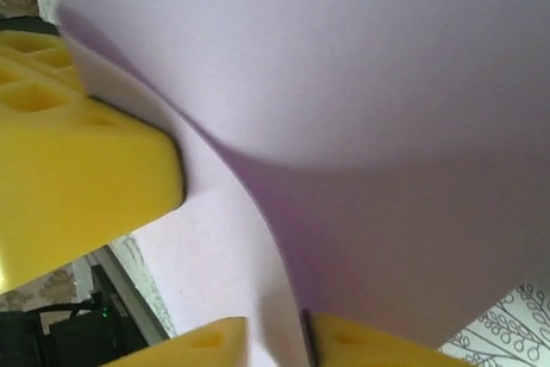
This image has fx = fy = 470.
The thin pale lilac paper sheet at (400, 53): lateral and vertical shift needed to align the TCP? Reply in plain English.
The offset is 2.3 cm to the right and 5.3 cm up.
Given the gripper's current pointing direction, how far ahead of the fingertips is the thin pale lilac paper sheet at (400, 53)? Reply in plain English.
That'd be 1.7 cm.
